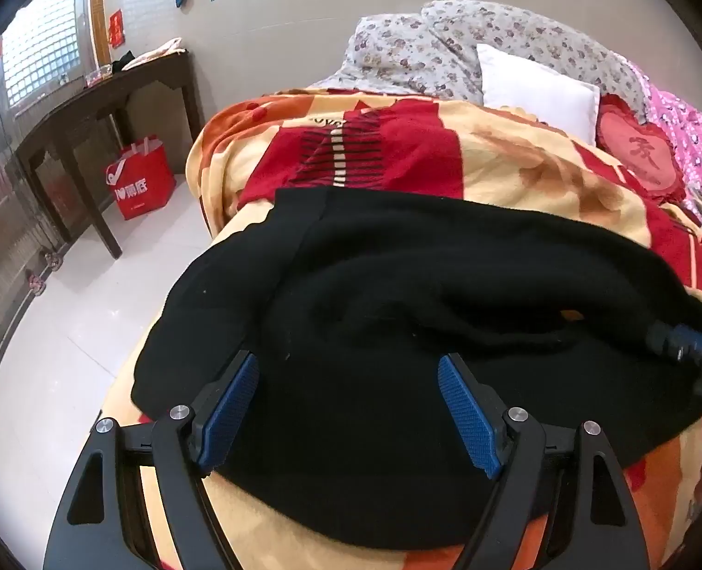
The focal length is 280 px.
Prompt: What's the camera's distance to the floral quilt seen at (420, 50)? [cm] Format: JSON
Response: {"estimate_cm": 61.3}

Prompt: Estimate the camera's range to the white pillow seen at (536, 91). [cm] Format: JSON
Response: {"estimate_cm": 50.3}

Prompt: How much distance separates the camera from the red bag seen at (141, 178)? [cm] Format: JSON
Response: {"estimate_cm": 107.8}

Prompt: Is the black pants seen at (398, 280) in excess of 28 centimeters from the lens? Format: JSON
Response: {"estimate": false}

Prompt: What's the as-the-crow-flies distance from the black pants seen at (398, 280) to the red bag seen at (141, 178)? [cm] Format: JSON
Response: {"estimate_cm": 151.5}

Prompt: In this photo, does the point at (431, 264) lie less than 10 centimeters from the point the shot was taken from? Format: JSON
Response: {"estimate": false}

